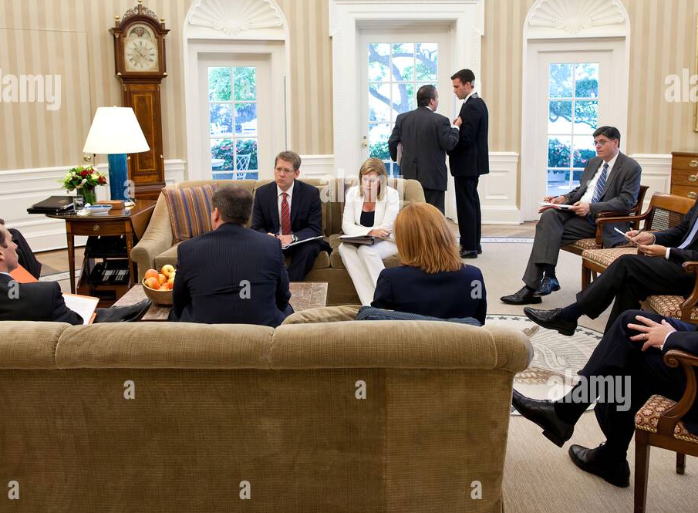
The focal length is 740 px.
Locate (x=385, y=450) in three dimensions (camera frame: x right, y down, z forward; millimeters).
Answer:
(107, 570, 2209)

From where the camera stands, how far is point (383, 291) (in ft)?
9.70

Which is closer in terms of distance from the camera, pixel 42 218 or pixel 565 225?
pixel 565 225

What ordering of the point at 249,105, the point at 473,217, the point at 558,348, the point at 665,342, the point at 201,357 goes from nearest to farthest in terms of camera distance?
the point at 201,357 < the point at 665,342 < the point at 558,348 < the point at 473,217 < the point at 249,105

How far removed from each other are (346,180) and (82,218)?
199 centimetres

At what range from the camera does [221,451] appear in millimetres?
2210

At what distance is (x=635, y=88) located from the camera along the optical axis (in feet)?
26.1

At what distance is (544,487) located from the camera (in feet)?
9.68

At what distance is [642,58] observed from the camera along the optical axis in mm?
7888

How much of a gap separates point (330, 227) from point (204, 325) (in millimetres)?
3667

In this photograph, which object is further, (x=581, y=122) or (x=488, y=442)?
(x=581, y=122)

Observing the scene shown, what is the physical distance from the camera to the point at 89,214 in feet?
17.8

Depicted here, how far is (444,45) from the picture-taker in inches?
329

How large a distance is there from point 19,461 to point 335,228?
376cm

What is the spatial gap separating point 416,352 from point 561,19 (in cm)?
702

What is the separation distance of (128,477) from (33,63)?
599cm

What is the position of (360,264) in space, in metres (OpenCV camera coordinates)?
(0.08, 0.06, 5.10)

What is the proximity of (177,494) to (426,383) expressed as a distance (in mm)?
821

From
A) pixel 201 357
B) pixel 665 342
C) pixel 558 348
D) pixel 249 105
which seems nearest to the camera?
pixel 201 357

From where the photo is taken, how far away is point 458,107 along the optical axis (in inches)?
325

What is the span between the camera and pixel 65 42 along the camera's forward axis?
726 cm

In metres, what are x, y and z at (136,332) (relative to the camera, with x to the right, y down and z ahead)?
(-0.60, 0.22, 2.12)

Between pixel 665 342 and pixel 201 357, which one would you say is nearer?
pixel 201 357
